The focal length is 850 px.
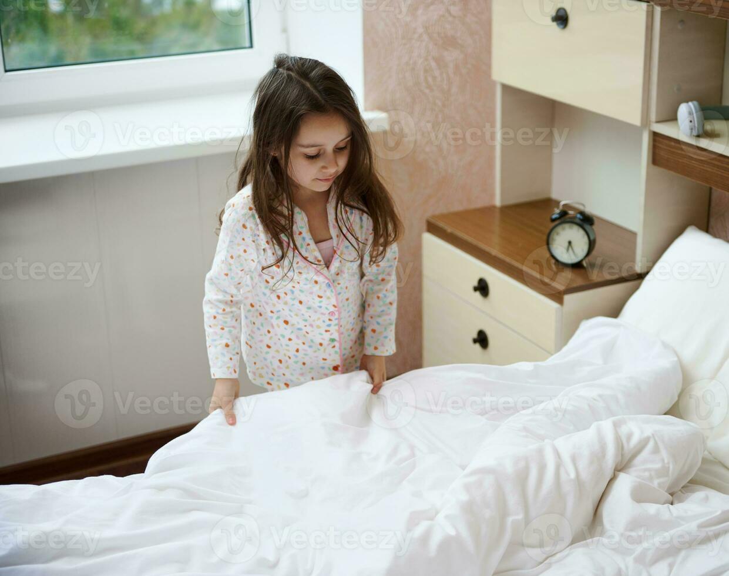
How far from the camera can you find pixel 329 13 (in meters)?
2.33

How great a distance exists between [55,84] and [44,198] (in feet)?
1.23

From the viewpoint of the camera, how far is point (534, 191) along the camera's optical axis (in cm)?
236

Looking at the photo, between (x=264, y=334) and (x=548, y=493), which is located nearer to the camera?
(x=548, y=493)

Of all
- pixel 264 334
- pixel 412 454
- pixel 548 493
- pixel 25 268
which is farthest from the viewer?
pixel 25 268

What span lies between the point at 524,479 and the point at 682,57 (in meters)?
0.93

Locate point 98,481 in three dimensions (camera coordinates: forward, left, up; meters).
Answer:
(1.32, 0.41, -0.30)

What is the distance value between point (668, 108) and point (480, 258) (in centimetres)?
57

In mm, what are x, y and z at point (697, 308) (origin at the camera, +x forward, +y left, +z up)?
(1595, -623, -39)

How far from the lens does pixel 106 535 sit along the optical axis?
1.16 meters

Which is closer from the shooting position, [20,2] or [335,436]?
[335,436]

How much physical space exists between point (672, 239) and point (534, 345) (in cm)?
37

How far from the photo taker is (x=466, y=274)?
82.2 inches

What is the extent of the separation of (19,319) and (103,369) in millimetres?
246

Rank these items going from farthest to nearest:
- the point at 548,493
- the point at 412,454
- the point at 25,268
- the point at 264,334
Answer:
the point at 25,268
the point at 264,334
the point at 412,454
the point at 548,493

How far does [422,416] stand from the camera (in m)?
1.50

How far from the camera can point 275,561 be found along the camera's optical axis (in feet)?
3.74

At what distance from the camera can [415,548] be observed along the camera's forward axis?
1.08 meters

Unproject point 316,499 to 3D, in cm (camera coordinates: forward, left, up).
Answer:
(127, 7, -31)

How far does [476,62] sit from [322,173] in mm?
1051

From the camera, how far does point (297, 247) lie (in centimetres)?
157

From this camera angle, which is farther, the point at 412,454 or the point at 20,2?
the point at 20,2

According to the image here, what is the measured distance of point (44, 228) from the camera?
2.06 metres
